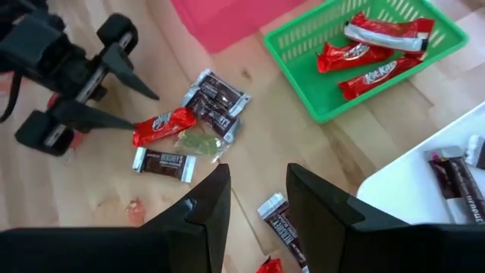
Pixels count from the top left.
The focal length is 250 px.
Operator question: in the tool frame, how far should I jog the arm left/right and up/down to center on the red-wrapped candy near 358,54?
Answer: 119 millimetres right, 44 millimetres up
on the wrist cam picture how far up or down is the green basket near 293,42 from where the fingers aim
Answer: 56 millimetres up
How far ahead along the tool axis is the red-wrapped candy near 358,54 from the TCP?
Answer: about 192 millimetres
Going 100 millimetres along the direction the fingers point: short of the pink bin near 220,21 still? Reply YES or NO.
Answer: YES
